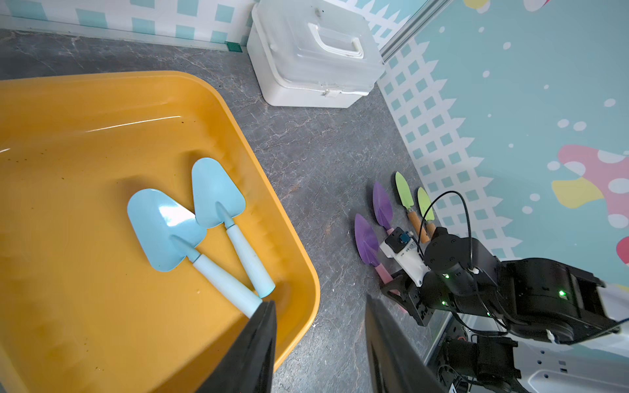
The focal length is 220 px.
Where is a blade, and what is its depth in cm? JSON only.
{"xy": [400, 182], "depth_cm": 62.2}
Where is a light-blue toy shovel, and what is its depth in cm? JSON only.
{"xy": [219, 199], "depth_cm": 32.6}
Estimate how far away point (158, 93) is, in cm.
28.2
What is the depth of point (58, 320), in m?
0.209
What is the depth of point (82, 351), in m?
0.213
